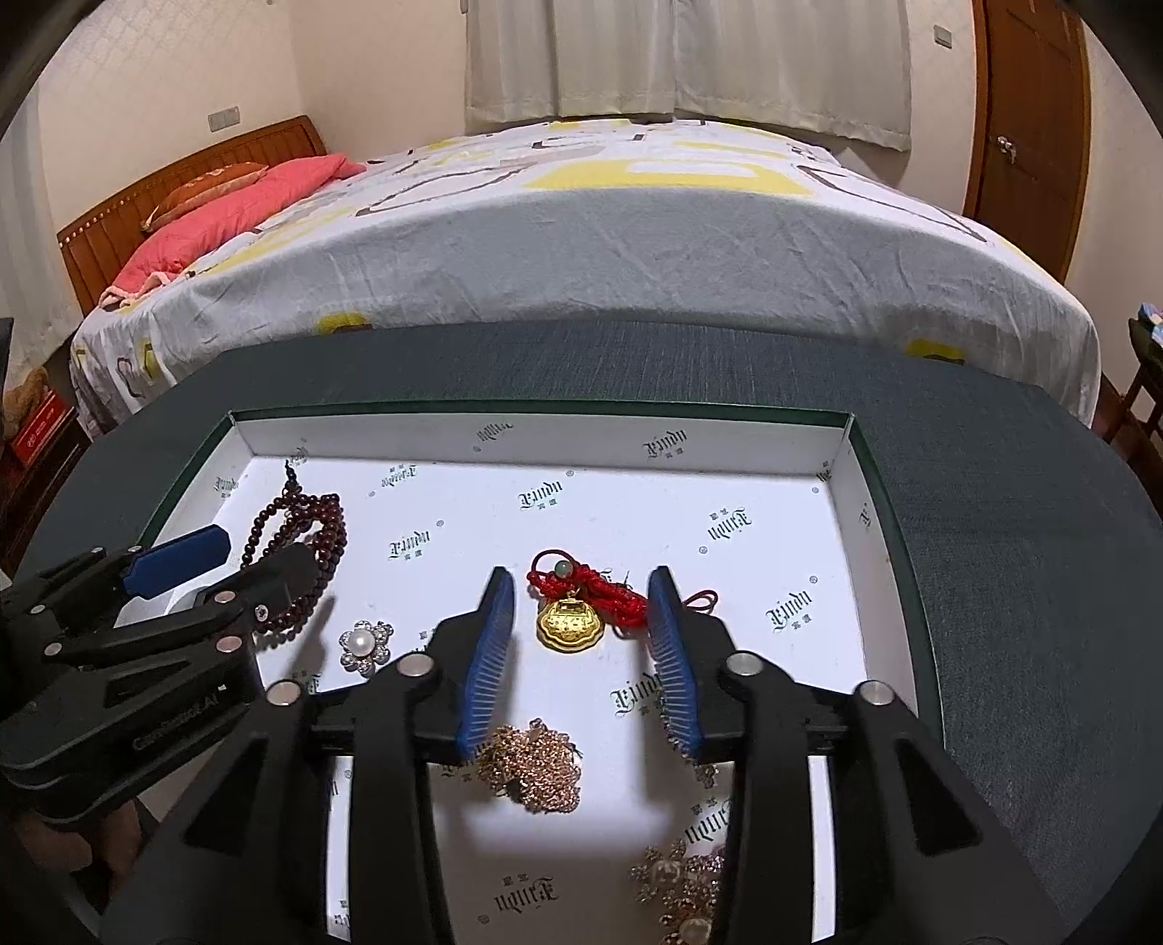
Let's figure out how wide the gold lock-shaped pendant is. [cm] about 2.0 centimetres
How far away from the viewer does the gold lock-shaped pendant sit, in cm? about 13.9 centimetres
